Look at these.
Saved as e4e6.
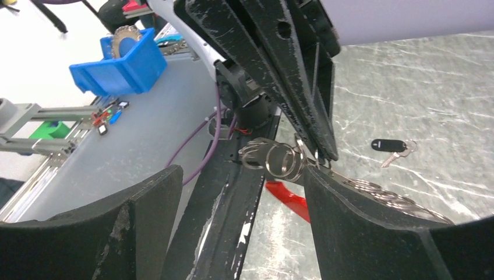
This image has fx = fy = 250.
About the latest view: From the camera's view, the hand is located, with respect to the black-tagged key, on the left.
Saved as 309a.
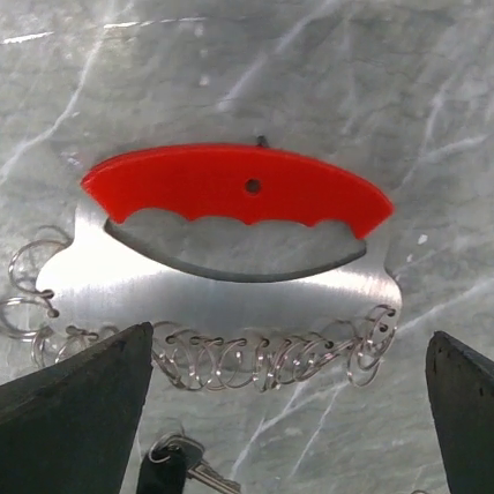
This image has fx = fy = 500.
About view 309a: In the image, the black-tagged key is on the left.
